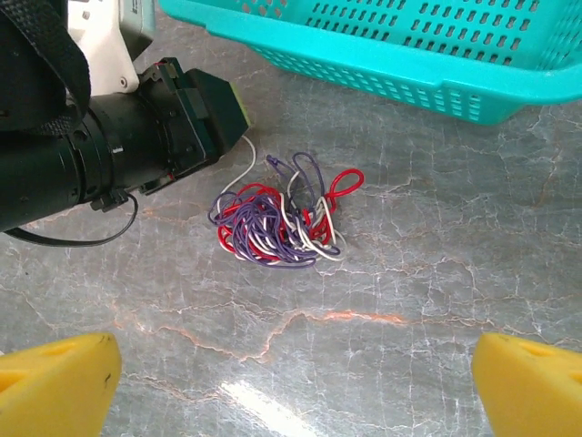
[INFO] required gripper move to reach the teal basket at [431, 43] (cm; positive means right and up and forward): (+10.2, +7.3, +22.6)
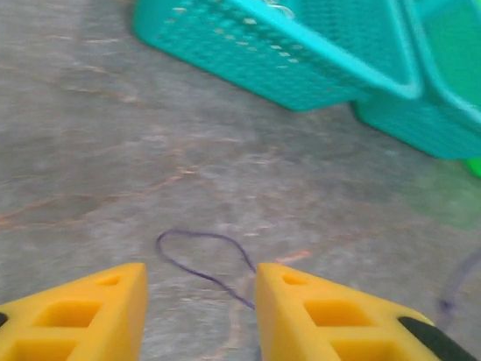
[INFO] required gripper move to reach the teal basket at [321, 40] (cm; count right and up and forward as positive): (+8.1, +3.8, +17.4)
